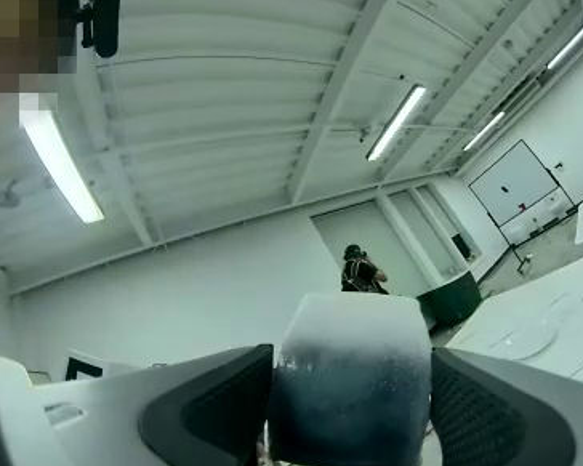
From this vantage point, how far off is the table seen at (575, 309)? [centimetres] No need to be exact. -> 34
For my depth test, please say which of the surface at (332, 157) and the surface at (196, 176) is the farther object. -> surface at (332, 157)
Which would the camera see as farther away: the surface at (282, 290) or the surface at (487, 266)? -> surface at (487, 266)
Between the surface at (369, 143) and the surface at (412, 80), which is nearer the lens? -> surface at (412, 80)
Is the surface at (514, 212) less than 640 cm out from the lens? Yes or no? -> yes
